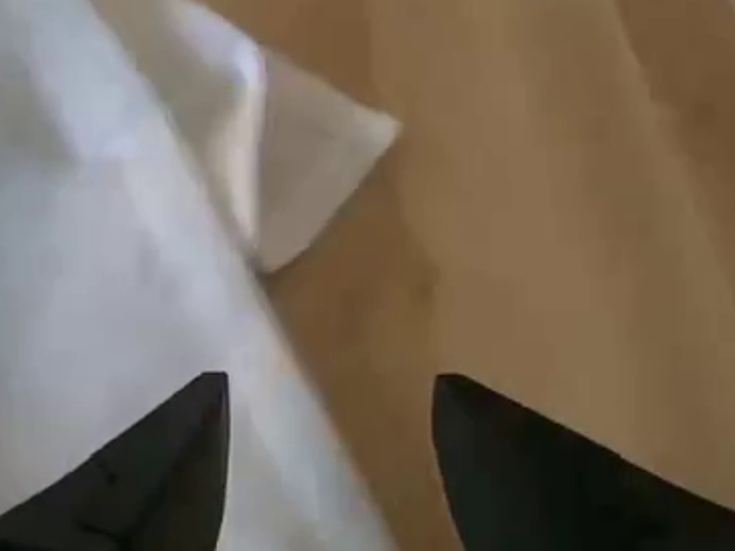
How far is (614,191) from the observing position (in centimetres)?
20.2

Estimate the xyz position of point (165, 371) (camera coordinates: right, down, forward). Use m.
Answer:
(-0.045, 0.022, 0.142)

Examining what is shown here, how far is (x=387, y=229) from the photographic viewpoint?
0.174 meters

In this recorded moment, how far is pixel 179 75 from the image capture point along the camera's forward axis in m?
0.179

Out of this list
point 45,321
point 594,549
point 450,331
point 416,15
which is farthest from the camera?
point 416,15

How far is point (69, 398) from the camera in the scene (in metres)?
0.133

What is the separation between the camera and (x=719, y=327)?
0.621 ft

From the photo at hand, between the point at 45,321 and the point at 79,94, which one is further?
the point at 79,94

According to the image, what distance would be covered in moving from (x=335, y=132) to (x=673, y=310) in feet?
0.337

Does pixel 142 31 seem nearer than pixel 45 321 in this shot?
No

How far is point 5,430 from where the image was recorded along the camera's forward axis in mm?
126

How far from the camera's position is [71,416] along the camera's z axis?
0.432ft

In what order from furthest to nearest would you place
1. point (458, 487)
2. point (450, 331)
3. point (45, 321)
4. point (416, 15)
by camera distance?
point (416, 15), point (450, 331), point (45, 321), point (458, 487)

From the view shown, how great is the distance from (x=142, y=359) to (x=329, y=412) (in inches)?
1.72

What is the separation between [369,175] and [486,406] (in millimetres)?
100

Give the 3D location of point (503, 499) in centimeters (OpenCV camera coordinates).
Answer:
(1.6, 2.8, 8.3)

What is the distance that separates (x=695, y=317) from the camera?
0.620 ft

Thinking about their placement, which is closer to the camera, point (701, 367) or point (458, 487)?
point (458, 487)

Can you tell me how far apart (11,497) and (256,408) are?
54 millimetres

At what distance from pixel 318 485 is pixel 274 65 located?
0.387ft

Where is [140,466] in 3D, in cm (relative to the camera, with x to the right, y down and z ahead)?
(-2.4, 2.0, 6.7)

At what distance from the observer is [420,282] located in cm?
17.0

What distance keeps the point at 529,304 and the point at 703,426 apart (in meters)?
0.051
